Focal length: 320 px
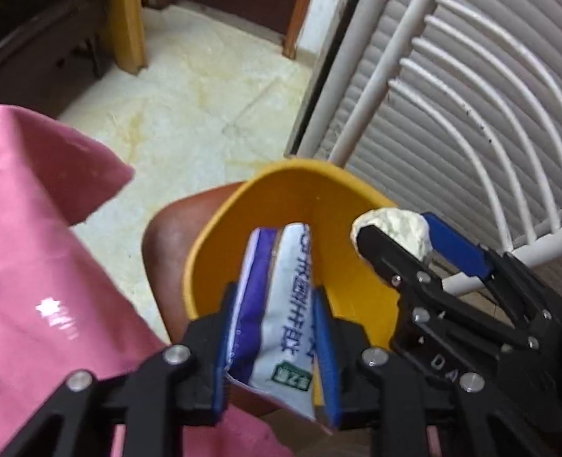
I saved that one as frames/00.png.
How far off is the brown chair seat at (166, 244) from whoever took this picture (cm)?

Around 50.2 cm.

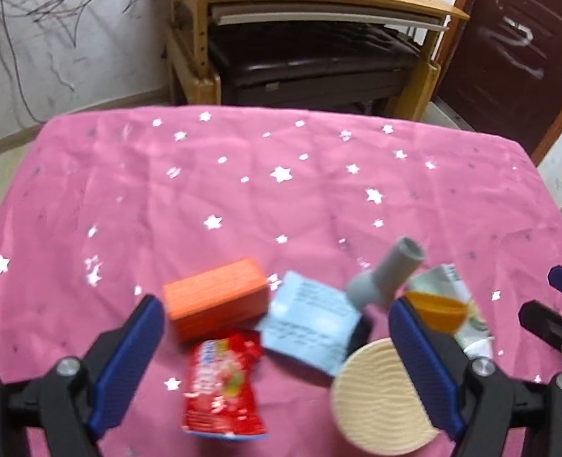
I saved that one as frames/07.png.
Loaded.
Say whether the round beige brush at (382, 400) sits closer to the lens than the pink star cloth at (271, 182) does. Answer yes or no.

Yes.

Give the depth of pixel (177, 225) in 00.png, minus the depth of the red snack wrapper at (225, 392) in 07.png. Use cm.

38.6 cm.

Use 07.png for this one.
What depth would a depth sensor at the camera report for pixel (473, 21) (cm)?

Around 133.5 cm.

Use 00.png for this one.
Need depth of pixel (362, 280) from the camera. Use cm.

Around 41.8 cm.

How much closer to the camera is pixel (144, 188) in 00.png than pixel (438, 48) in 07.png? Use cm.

61.2 cm.

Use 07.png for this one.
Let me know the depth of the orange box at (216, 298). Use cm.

Around 15.8 cm.

